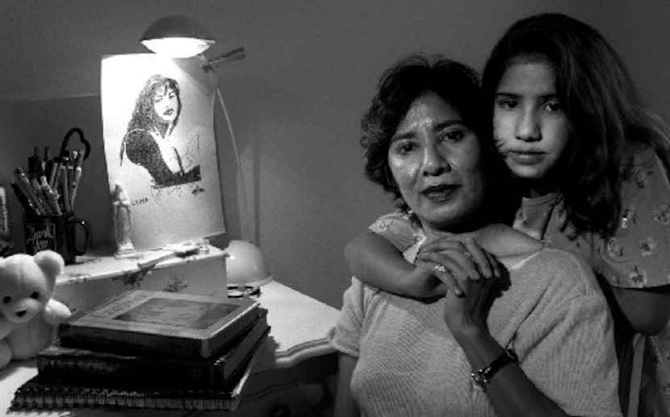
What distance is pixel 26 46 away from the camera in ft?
4.36

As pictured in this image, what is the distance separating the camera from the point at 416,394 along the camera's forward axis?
3.11 ft

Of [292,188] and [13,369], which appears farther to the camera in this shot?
[292,188]

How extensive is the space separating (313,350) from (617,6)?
178 centimetres

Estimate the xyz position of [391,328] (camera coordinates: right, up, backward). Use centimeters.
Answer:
(9, -19, -101)

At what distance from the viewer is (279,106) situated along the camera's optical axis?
1680 mm

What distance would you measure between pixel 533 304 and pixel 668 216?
0.26 metres

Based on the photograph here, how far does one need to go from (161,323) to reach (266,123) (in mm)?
797

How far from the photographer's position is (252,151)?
5.41 feet

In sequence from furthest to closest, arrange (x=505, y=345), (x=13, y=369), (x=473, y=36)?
(x=473, y=36) → (x=13, y=369) → (x=505, y=345)

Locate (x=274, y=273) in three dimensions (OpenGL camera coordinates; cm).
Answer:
(-17, -18, -175)

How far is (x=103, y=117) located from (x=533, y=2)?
58.7 inches

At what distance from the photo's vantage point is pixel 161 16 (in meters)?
1.46

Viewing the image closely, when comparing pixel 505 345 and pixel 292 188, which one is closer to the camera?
pixel 505 345

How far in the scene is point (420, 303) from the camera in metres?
1.00

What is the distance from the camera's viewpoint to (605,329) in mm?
820

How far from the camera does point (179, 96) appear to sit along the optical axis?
4.59ft

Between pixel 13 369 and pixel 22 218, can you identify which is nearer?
pixel 13 369

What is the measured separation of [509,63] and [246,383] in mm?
699

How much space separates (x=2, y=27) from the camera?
130cm

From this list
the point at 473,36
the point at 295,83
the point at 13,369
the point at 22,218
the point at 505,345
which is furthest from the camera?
the point at 473,36

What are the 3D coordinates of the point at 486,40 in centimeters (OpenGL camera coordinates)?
(48, 53, -204)

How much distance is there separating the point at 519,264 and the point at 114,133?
85 centimetres
